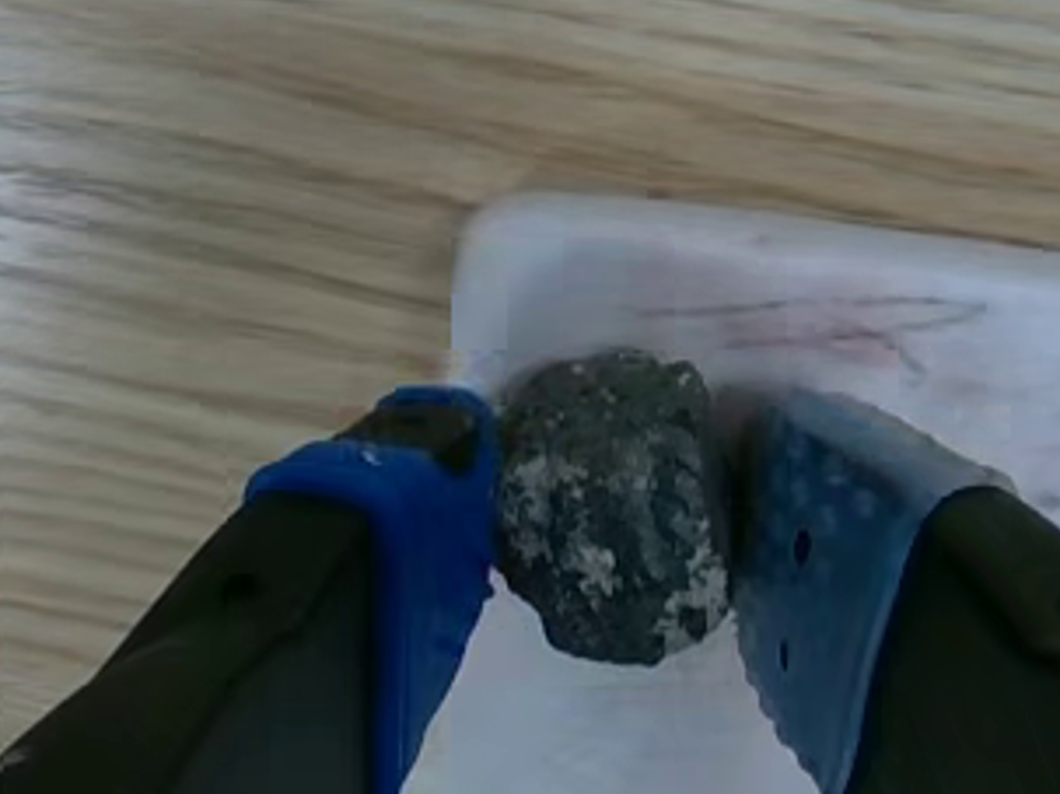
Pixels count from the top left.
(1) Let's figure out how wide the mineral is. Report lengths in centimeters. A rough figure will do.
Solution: 2 cm
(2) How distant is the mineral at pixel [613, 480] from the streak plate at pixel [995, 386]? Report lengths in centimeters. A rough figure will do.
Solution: 3 cm
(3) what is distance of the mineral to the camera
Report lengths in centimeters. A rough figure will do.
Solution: 13 cm
